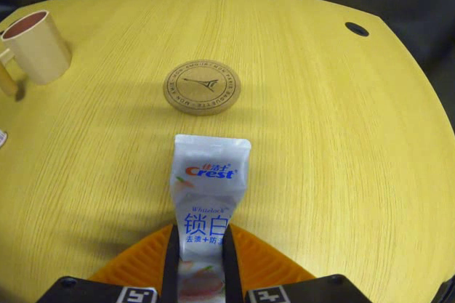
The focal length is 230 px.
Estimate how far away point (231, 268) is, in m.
0.091
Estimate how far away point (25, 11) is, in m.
0.470
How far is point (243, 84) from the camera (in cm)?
28.9
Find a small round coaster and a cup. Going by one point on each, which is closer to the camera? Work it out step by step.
Small round coaster: at (202, 82), depth ≈ 28.5 cm
Cup: at (34, 43), depth ≈ 22.4 cm
Comparison: 22.4 < 28.5
Answer: cup
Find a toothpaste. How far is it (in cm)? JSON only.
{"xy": [199, 209], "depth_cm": 12.4}
